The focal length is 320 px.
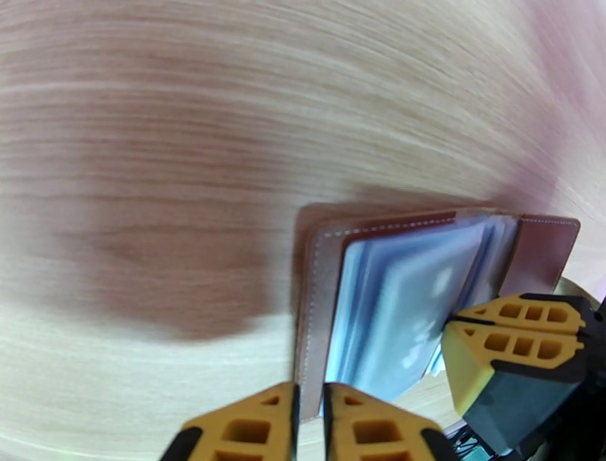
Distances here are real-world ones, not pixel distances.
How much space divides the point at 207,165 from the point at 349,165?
3.8 centimetres

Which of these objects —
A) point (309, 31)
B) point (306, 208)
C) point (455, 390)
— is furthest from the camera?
point (455, 390)

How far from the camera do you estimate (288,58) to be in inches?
2.55

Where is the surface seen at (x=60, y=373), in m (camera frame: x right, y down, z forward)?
(-0.092, 0.051, 0.081)

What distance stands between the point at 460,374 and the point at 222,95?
127 millimetres

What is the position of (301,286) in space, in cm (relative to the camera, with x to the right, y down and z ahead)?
(-0.2, 1.5, 10.0)

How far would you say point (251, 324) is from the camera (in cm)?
10.0

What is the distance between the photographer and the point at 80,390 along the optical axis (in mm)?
88

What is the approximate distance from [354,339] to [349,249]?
0.038m

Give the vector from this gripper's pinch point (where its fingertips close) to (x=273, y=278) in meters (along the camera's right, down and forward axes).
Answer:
(-0.012, -0.036, 0.004)

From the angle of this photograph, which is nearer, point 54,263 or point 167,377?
point 54,263

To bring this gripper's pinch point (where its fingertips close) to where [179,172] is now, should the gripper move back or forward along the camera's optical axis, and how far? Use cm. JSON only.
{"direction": "back", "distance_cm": 2.1}

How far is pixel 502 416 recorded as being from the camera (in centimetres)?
9.0

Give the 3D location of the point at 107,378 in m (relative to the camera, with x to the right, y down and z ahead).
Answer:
(-0.073, 0.052, 0.090)

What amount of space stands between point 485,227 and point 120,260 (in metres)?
0.125

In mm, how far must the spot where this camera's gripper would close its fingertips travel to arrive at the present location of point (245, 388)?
40

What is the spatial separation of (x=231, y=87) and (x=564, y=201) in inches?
8.08

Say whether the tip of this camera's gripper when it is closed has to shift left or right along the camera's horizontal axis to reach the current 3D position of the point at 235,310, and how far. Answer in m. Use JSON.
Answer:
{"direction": "left", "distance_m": 0.024}

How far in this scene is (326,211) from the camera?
90 millimetres

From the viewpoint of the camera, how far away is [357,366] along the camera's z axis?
0.119m

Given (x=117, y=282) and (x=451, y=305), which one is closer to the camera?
(x=117, y=282)

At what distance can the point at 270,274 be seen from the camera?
93 mm

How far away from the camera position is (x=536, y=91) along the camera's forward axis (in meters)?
0.097

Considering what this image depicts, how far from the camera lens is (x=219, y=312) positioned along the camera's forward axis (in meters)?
0.093

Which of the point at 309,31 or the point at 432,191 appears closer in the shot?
the point at 309,31

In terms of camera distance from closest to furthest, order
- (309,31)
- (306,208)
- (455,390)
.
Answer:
(309,31)
(306,208)
(455,390)
